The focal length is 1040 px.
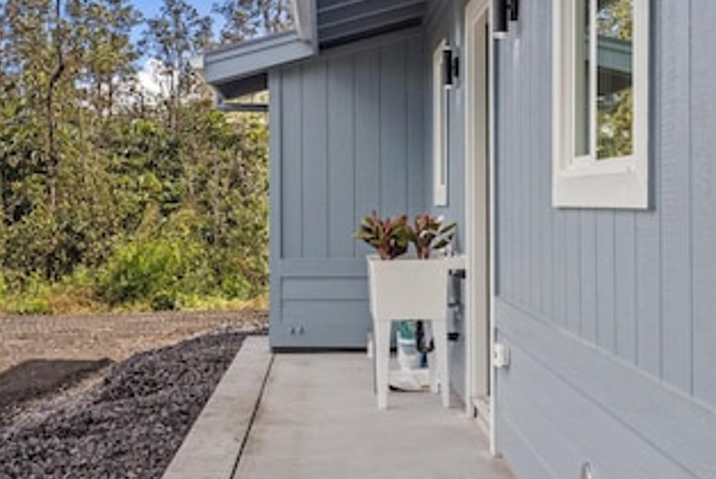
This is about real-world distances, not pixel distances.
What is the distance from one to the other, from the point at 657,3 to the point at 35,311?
38.3 ft

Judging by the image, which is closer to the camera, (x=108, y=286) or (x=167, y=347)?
(x=167, y=347)

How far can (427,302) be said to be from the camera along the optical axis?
222 inches

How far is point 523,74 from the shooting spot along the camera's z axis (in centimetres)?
404

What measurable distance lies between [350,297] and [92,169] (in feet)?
24.2

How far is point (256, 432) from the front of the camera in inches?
193

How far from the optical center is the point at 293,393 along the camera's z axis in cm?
599

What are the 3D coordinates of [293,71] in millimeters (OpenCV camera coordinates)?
(-485, -1243, 7667)

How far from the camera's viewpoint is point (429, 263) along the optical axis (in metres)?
5.57

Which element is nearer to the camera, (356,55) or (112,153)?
(356,55)

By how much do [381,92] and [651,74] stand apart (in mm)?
5288

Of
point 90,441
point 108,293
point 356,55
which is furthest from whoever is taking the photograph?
point 108,293

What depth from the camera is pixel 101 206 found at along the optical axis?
1388cm

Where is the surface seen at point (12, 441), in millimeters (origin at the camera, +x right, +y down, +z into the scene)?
(-1709, 999, 5015)

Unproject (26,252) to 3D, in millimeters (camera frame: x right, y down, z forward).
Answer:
(-4483, 170, 13704)

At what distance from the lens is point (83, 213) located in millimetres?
13818

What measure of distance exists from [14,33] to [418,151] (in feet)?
29.9

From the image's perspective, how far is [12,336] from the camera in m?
10.6

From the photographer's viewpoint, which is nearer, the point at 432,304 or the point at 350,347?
the point at 432,304

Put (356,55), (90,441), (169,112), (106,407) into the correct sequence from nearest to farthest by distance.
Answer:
(90,441) → (106,407) → (356,55) → (169,112)

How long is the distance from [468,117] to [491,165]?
2.00 feet

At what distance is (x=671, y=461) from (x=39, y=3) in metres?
13.6

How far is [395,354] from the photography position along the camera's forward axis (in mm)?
7442
